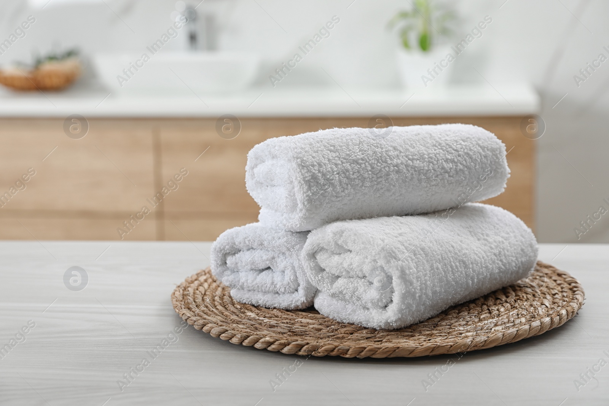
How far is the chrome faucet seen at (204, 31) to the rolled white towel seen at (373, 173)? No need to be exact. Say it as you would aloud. Four feet.
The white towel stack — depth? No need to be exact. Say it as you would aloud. Three feet.
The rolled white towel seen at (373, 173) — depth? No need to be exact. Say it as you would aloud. Three feet.
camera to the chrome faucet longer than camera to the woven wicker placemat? Yes.
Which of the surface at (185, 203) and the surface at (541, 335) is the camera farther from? The surface at (185, 203).
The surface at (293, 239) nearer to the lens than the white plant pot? Yes.
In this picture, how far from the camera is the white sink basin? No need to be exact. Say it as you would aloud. Six feet.
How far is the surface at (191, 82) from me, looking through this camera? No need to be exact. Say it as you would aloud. Six feet.
